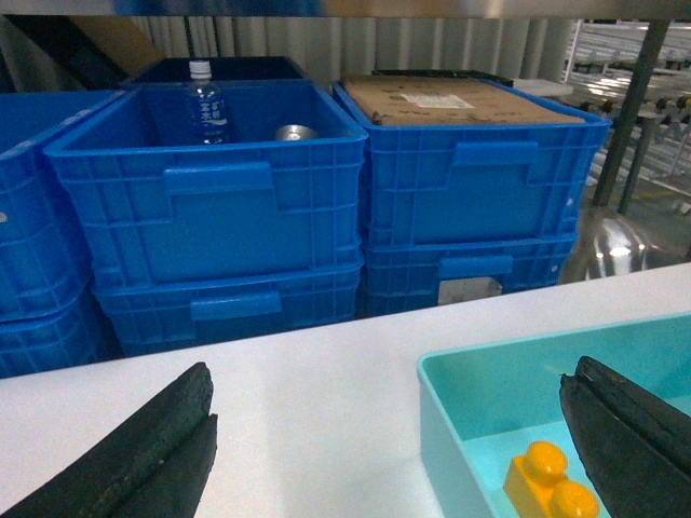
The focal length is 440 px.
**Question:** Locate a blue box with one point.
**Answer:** (x=445, y=380)

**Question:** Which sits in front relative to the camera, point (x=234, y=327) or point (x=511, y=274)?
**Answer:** Point (x=234, y=327)

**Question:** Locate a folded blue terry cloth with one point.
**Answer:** I can't answer that: there isn't a folded blue terry cloth in the photo.

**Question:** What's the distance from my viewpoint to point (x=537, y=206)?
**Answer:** 59.1 cm

